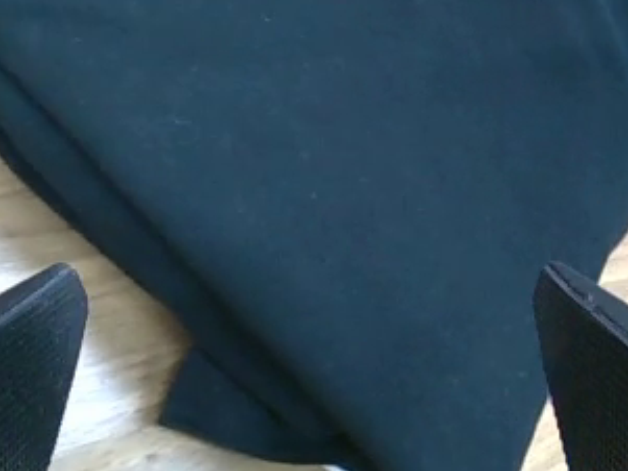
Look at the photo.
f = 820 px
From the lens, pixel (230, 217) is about 20.0 cm away.
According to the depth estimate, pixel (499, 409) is 23.9 cm from the camera.
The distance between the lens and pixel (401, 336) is 22.3 cm.
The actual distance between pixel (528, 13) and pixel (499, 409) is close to 14.5 cm.
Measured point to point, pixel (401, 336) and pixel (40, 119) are 10.8 cm apart.
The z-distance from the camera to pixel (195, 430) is 20.9 cm.
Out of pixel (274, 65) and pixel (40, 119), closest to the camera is pixel (40, 119).
